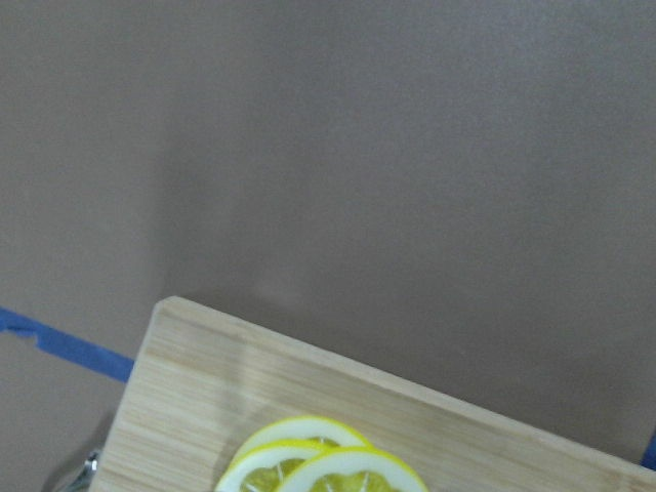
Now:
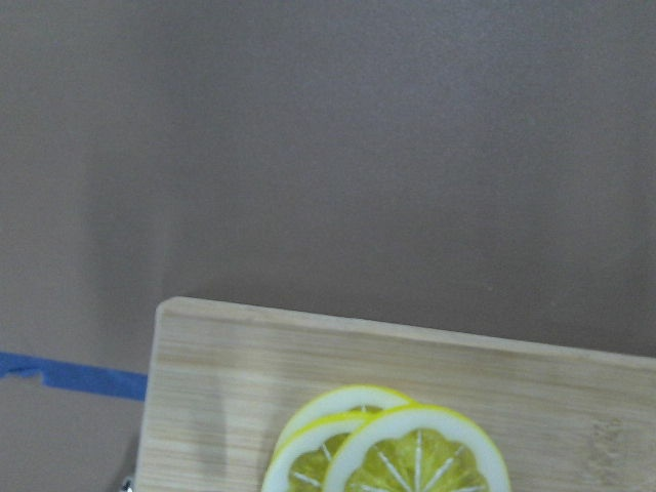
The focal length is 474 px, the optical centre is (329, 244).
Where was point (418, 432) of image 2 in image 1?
[366, 473]
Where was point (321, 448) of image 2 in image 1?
[276, 467]
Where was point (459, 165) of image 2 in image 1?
[461, 234]
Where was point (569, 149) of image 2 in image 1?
[565, 242]
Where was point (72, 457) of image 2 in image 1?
[48, 419]
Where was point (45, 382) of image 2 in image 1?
[38, 345]
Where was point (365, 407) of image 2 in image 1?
[323, 439]
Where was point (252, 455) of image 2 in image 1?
[212, 457]
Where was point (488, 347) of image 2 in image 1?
[447, 409]
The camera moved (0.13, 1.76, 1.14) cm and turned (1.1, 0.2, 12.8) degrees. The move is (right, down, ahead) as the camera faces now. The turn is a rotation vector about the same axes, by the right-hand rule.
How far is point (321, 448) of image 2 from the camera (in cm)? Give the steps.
In image 1: (276, 467)
Lens distortion: small
Corrected for the turn = (276, 467) rotated by (-1.1, -0.2, -12.8) degrees = (326, 485)
Shift in y = 485 − 448 = 37 px
Pixels from centre = 485 − 244 = 241 px
Depth = (focal length × move down − pixels from centre × move ahead) / shift = (474 × 1.76 − 241 × 1.14) / 37 = (834.24 − 274.74) / 37 = 559.5 / 37 = 15.1 cm
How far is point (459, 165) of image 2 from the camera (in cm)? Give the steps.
In image 1: (461, 234)
Lens distortion: small
Corrected for the turn = (461, 234) rotated by (-1.1, -0.2, -12.8) degrees = (455, 214)
Shift in y = 214 − 165 = 49 px
Pixels from centre = 214 − 244 = -30 px
Depth = (focal length × move down − pixels from centre × move ahead) / shift = (474 × 1.76 − (-30) × 1.14) / 49 = (834.24 − (-34.2)) / 49 = 868.44 / 49 = 17.7 cm
